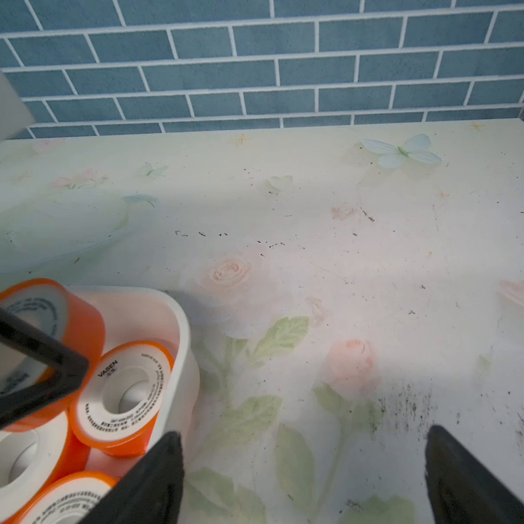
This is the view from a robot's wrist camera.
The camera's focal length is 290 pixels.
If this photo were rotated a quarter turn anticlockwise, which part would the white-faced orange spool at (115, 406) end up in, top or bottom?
Bottom
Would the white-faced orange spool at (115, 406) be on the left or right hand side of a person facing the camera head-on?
Right
